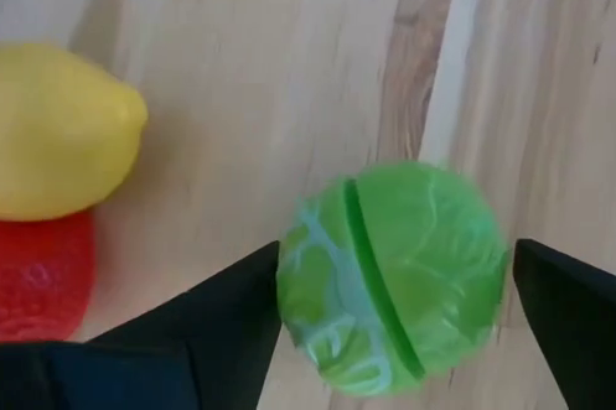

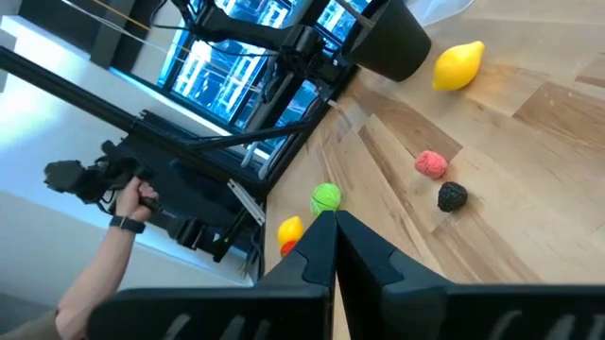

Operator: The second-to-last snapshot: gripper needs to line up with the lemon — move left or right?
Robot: Left.
